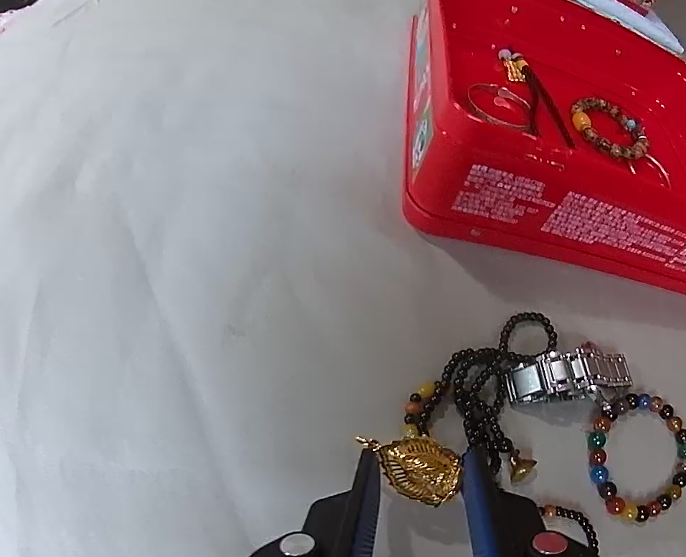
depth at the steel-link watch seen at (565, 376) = 15.1 cm
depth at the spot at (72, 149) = 20.3 cm
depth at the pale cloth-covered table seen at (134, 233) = 18.0 cm
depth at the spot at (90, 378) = 14.4 cm
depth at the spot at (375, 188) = 20.9 cm
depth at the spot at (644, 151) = 26.4 cm
